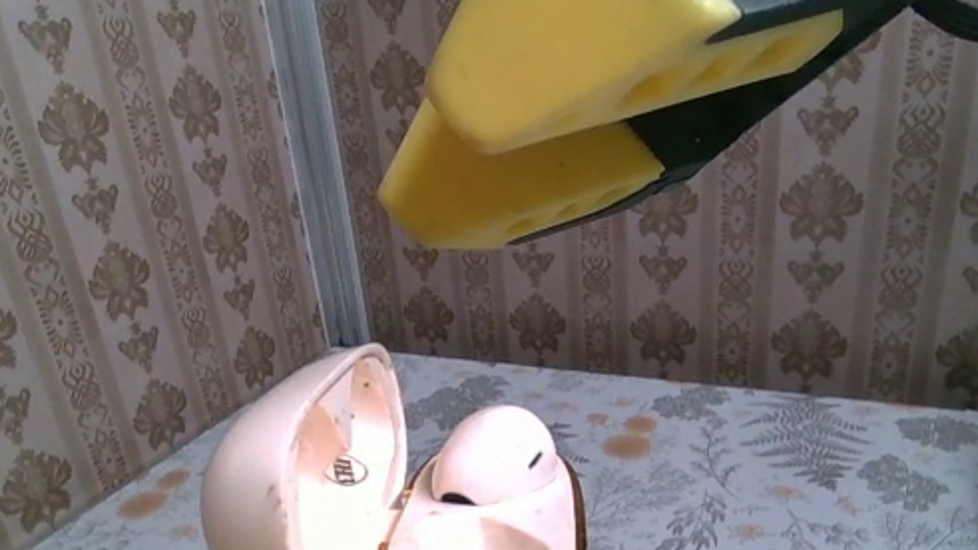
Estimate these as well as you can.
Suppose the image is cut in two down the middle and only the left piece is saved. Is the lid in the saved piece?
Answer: yes
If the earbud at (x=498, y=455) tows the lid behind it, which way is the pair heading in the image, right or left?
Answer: right
